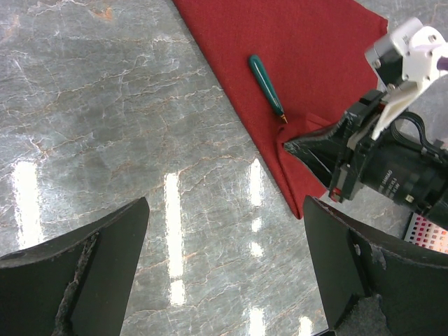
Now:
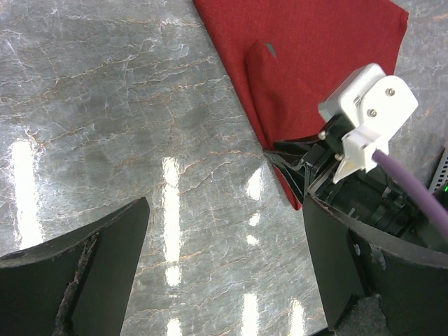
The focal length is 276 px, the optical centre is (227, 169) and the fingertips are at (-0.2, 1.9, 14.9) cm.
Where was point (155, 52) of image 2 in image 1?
[147, 67]
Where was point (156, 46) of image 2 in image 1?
[149, 61]
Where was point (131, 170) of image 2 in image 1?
[128, 175]
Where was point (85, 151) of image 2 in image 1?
[84, 157]
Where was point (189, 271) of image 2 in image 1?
[185, 272]
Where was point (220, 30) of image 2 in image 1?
[210, 45]
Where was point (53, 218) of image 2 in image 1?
[55, 220]
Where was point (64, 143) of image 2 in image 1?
[65, 150]
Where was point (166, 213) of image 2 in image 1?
[161, 215]
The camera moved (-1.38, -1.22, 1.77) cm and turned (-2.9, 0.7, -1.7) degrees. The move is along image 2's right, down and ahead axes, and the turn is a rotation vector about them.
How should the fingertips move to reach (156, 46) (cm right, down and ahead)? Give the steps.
Same point in image 1: (149, 61)
Lens distortion: small
Without the rotation = (149, 61) rotated by (2.9, -0.7, 1.7) degrees = (147, 42)
Parallax in x = 147 − 156 = -9 px, too small to triangulate
Estimated depth ≈ 25.9 cm
Right of the camera = (x − centre x) × depth / focal length = (156 − 227) × 25.9 / 276 = -6.7 cm
Down from the camera = (y − centre y) × depth / focal length = (46 − 169) × 25.9 / 276 = -11.5 cm
From the fingertips = (right, down, depth) − fingertips = (-6.7, -11.5, 25.9) − (-0.2, 1.9, 14.9) = (-6.5, -13.4, 11.0) cm
Is that point where the fingertips would close? no
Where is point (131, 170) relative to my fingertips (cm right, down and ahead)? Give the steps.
Same point in image 1: (128, 175)
Lens distortion: small
Without the rotation = (128, 175) rotated by (2.9, -0.7, 1.7) degrees = (124, 158)
Parallax in y = 158 − 170 = -12 px
Pixels from centre = 158 − 169 = -11 px
Depth = (focal length × move down − pixels from centre × move ahead) / parallax = (276 × (-1.22) − (-11) × 1.77) / (-12) = (-336.72 − (-19.47)) / (-12) = -317.25 / (-12) = 26.4 cm
Right of the camera = (x − centre x) × depth / focal length = (131 − 227) × 26.4 / 276 = -9.2 cm
Down from the camera = (y − centre y) × depth / focal length = (170 − 169) × 26.4 / 276 = 0.1 cm
From the fingertips = (right, down, depth) − fingertips = (-9.2, 0.1, 26.4) − (-0.2, 1.9, 14.9) = (-9.0, -1.8, 11.5) cm
Is that point where the fingertips would close? no
